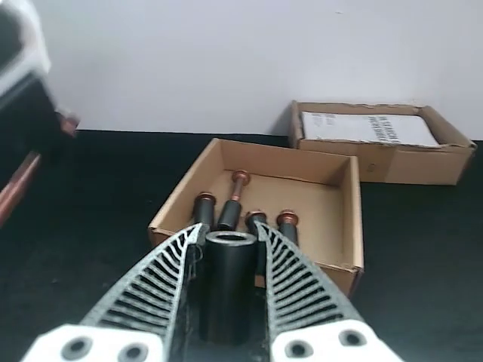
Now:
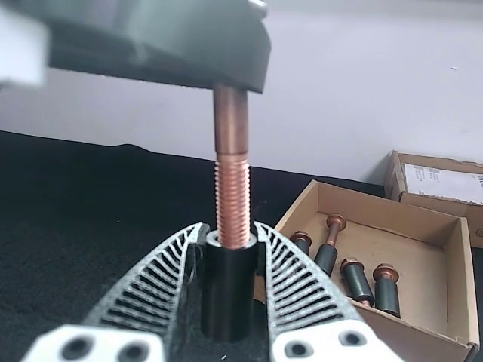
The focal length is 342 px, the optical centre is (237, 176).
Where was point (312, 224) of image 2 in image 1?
[218, 182]
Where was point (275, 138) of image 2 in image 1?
[177, 98]
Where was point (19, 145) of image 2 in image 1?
out of view
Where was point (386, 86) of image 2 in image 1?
[277, 34]
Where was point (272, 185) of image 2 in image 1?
[179, 149]
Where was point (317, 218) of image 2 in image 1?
[223, 176]
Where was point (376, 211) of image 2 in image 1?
[278, 161]
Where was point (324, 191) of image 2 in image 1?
[227, 148]
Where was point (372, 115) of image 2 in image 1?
[268, 66]
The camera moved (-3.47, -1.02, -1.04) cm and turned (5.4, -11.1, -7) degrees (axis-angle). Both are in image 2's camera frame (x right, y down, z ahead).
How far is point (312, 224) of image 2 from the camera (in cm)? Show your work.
In image 1: (218, 182)
Lens distortion: small
With the camera's turn undone = (218, 182) rotated by (-5.4, 11.1, 7) degrees = (282, 216)
Shift in x = 282 - 312 = -30 px
Pixels from centre = 282 - 237 = 45 px
Depth = (focal length × move right - pixels from centre × move ahead) / shift = (342 × (-3.47) - 45 × (-1.04)) / (-30) = (-1186.74 - (-46.8)) / (-30) = -1139.94 / (-30) = 38.0 cm
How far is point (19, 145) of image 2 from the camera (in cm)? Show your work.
In image 1: out of view, so can't triangulate
Estimated depth ≈ 61.6 cm
